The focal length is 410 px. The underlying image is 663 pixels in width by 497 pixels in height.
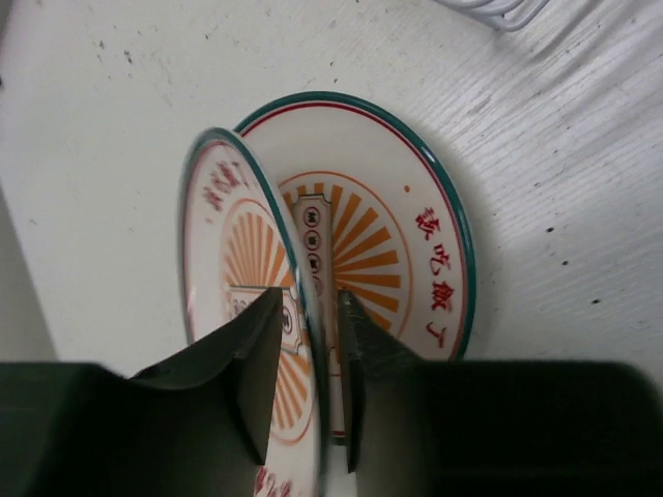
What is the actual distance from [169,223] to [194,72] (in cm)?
12.2

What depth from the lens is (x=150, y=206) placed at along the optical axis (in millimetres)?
358

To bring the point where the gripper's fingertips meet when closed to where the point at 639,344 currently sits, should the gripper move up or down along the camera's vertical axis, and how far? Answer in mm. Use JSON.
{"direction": "down", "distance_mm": 20}

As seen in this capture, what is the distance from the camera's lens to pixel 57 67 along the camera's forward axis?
442 millimetres

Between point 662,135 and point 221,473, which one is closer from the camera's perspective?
point 221,473

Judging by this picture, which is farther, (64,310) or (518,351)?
(64,310)

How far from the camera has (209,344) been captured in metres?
0.091

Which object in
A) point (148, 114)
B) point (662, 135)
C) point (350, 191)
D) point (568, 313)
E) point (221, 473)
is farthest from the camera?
point (148, 114)

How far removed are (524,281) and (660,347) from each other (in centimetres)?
5.4

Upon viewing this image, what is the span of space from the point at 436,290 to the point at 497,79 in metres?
0.101

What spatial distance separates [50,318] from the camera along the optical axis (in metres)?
0.519

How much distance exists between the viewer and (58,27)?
43.2cm

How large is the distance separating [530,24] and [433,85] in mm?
47

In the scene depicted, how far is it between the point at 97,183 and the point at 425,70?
1.147ft

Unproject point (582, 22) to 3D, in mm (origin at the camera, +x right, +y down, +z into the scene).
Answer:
(106, -94, 164)

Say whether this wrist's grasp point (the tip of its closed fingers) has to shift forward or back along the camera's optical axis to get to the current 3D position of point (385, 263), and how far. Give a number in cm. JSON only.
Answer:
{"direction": "forward", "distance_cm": 6.0}

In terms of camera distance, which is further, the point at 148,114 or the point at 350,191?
the point at 148,114

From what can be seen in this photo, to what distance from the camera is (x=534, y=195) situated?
0.591ft

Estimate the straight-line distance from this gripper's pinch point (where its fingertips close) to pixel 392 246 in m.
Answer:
0.071

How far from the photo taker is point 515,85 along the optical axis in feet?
0.592

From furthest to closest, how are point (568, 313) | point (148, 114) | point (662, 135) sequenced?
point (148, 114), point (568, 313), point (662, 135)

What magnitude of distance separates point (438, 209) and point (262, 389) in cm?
11.8

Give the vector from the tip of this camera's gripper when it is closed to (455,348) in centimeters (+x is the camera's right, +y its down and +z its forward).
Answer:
(6.5, 2.7, 3.5)

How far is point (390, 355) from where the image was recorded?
8.5 cm

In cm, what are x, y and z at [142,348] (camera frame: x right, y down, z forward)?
(-17.4, 9.2, 38.8)

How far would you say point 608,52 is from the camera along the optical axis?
6.30 inches

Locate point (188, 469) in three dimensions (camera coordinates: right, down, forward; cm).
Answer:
(-2.0, 3.3, 6.1)
